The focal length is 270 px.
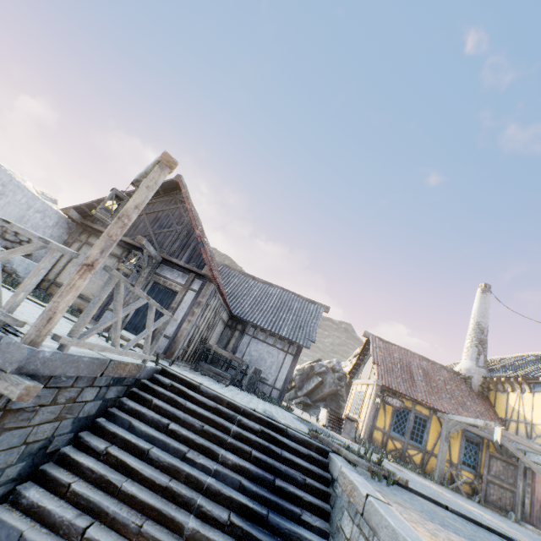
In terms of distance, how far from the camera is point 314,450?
603cm

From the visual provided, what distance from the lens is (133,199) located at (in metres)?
3.68

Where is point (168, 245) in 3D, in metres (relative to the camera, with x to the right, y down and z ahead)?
(-3.73, -0.91, 9.90)

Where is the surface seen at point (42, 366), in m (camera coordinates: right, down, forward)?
(-2.65, 1.12, 3.15)

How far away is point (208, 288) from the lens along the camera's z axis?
9.58 m

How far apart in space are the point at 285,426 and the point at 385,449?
347 inches

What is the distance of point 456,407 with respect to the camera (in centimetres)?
1348

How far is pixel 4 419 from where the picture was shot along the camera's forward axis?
3074 millimetres

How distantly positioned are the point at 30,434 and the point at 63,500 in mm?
1160

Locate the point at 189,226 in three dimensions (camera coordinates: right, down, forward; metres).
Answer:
(-3.03, -1.64, 10.16)

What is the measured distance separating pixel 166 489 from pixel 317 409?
18.6 metres

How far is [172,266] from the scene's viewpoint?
32.2 feet

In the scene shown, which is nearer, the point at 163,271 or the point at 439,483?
the point at 163,271

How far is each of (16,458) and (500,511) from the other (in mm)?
16988

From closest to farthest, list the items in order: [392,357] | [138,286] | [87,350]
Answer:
[87,350], [138,286], [392,357]

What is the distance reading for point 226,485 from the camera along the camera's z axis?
15.6ft

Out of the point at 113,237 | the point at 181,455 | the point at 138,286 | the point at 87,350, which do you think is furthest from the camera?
the point at 138,286

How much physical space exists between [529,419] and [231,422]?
14.5 m

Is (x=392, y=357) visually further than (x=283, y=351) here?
Yes

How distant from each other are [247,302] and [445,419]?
1124cm

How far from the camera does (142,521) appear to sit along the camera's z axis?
3.82m

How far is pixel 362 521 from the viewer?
374cm

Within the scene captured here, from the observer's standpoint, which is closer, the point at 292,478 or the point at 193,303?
the point at 292,478
